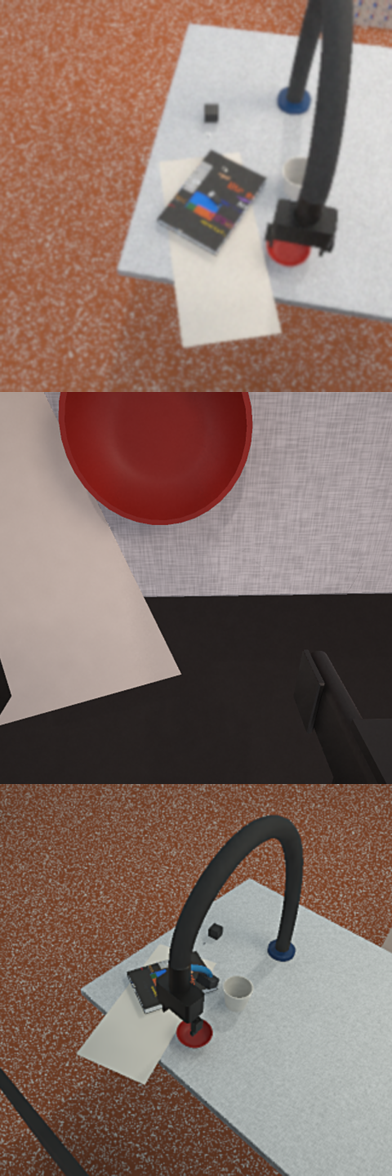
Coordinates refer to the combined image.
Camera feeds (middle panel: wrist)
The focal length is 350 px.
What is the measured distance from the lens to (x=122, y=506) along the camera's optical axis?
0.197 m

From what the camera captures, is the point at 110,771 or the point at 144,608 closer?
the point at 144,608

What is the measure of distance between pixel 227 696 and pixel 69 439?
18.96 inches

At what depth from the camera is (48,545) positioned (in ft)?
0.758

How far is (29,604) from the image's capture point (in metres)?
0.252

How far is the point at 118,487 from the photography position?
0.200 meters

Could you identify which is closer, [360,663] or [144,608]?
[144,608]

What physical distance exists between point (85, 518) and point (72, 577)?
0.046 metres

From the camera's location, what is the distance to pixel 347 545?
0.774 feet

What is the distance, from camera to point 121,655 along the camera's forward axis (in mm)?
276

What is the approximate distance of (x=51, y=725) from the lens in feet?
1.707

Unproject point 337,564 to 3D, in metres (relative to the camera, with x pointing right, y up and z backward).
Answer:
(0.099, 0.016, -0.242)

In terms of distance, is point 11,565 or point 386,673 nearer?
point 11,565

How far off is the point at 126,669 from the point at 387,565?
212mm

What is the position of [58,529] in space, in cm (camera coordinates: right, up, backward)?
(-9.0, 3.9, -22.6)

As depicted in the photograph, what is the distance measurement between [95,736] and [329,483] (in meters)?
0.462

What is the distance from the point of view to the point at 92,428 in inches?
7.40
